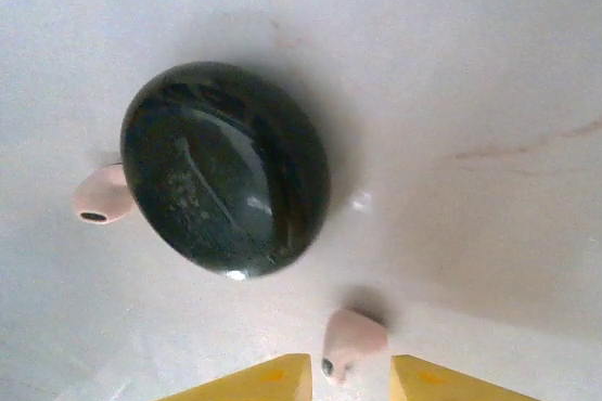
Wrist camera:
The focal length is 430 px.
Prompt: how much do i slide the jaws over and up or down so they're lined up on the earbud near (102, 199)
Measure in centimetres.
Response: Translate 6.8cm to the left and 2.5cm up.

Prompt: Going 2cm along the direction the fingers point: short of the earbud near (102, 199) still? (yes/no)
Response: yes

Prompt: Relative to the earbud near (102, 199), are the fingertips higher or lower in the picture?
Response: The fingertips are lower in the picture.

